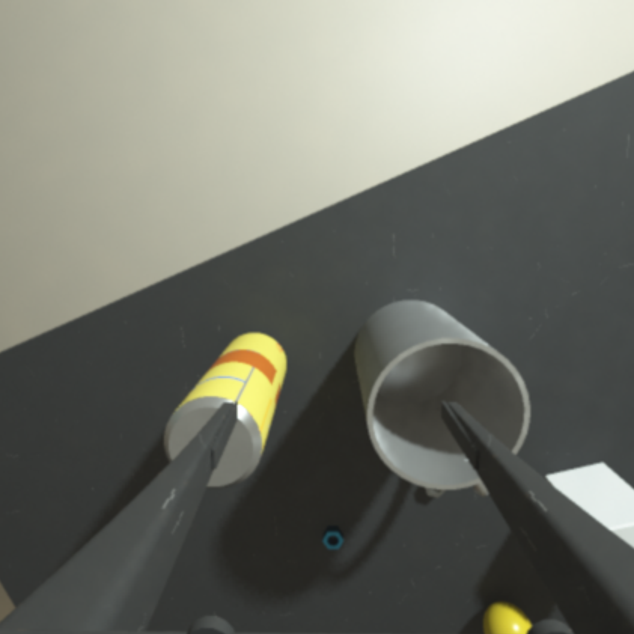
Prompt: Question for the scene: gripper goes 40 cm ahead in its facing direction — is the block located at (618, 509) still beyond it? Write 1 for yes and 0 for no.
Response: 0

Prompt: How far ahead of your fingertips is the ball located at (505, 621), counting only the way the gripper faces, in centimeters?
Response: 18.2 cm

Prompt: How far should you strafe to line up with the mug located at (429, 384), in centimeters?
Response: right by 8.6 cm

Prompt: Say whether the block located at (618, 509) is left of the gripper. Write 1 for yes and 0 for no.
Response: 0

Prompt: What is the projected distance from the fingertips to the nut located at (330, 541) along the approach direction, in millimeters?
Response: 208 mm

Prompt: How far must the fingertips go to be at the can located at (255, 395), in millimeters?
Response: 118 mm

